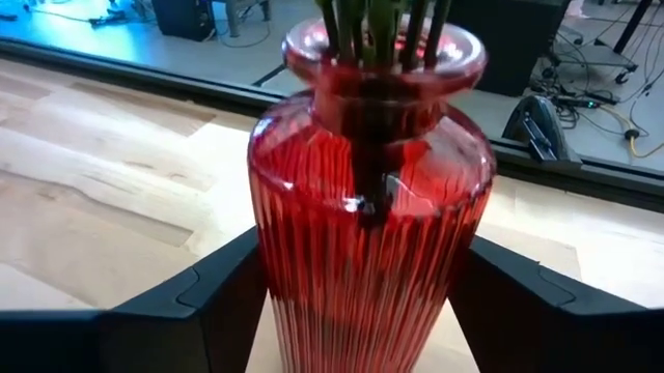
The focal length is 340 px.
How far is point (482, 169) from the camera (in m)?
0.07
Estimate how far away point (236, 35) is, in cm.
301.4
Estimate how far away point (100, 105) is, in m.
0.31
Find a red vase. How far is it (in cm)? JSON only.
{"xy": [371, 164], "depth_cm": 6.4}
